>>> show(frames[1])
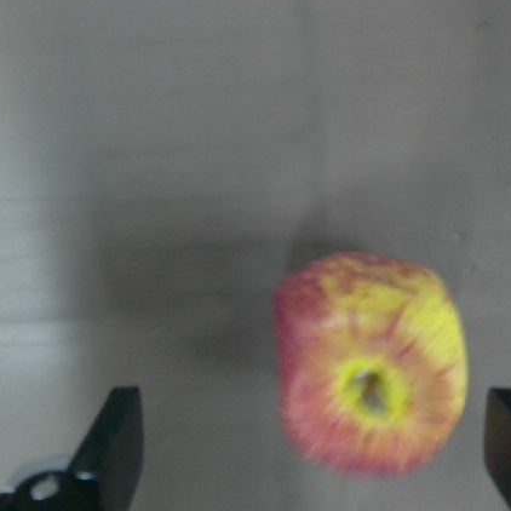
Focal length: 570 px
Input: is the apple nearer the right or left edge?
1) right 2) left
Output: 1
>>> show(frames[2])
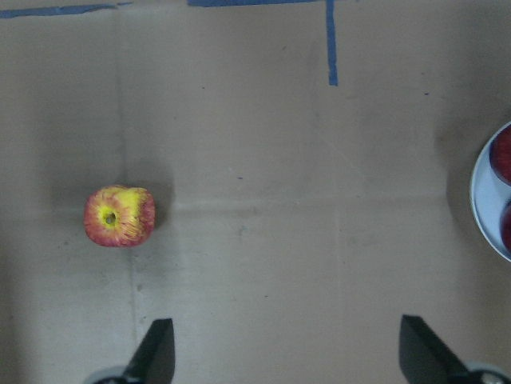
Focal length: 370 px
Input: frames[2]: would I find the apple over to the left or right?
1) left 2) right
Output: 1
